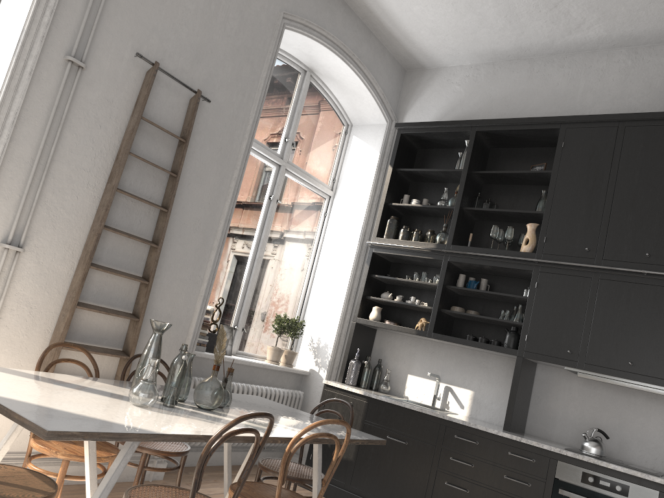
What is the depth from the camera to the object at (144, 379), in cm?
264.8
